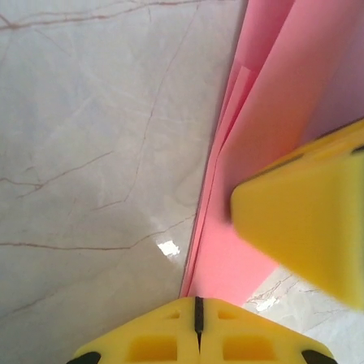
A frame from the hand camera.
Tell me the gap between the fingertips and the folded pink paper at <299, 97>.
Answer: 7.6 cm.
